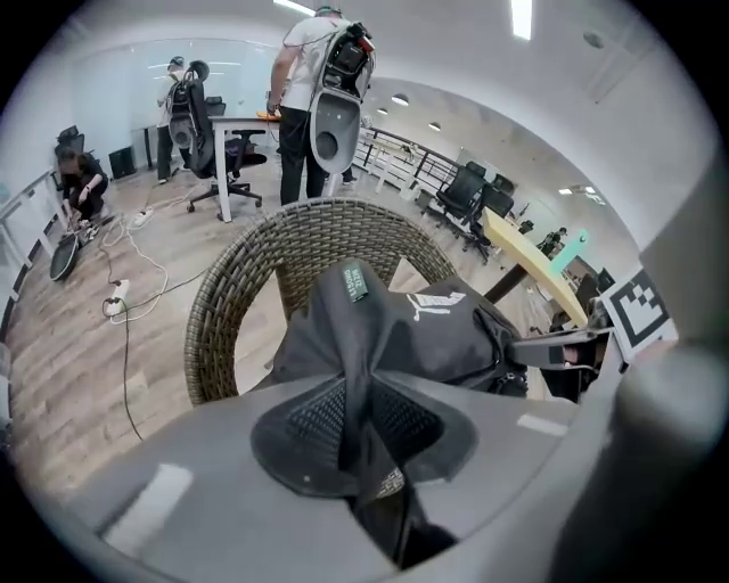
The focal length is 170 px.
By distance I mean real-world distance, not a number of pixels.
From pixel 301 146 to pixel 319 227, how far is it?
0.981 meters

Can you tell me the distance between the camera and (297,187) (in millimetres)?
1079

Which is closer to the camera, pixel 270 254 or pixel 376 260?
pixel 270 254

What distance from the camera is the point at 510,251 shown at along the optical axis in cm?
41.9

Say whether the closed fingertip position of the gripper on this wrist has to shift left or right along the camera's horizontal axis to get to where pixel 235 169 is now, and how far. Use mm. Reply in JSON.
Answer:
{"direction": "left", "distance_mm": 920}

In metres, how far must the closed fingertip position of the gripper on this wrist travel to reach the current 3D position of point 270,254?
0.222

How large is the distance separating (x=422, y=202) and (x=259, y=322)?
321.3cm

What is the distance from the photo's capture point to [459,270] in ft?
5.797

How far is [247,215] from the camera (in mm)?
1230

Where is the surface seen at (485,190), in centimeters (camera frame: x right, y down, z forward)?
(157.5, -123.9, 169.3)

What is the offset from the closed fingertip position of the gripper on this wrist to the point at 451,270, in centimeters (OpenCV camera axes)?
(20.8, -9.8, 26.5)

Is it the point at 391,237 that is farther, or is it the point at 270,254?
the point at 391,237

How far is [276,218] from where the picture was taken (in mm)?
227

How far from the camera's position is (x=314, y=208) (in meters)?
0.265

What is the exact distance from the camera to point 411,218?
230.8 cm

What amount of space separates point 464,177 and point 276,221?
3161 millimetres

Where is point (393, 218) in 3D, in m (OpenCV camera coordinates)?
(0.069, -0.149, 0.339)

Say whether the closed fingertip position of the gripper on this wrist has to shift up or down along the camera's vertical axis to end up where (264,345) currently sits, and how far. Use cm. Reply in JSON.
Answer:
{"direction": "down", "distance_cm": 20.4}

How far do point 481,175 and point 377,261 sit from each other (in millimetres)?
3044

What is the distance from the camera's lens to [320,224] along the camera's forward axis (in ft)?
0.936

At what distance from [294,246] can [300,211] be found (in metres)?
0.059

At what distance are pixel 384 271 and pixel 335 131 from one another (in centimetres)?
96.6

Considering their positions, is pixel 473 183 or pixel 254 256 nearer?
pixel 254 256

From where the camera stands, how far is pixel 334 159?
0.868 m

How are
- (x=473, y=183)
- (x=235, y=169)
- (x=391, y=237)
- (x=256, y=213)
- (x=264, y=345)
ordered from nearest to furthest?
(x=391, y=237)
(x=264, y=345)
(x=235, y=169)
(x=256, y=213)
(x=473, y=183)

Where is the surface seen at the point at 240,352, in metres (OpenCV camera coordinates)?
(-0.527, 0.281, 0.645)

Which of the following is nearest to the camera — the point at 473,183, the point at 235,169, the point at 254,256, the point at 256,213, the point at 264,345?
the point at 254,256
